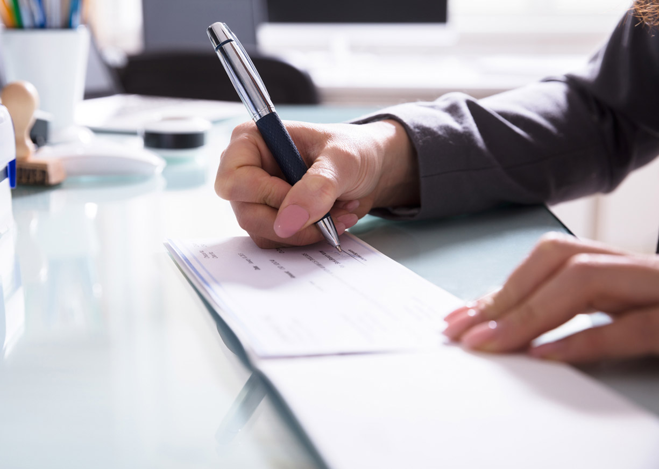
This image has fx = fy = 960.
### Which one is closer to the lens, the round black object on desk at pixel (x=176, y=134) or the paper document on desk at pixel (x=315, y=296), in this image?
The paper document on desk.

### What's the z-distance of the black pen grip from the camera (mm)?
575mm.

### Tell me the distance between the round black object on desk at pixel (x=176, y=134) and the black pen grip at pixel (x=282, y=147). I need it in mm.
288mm.

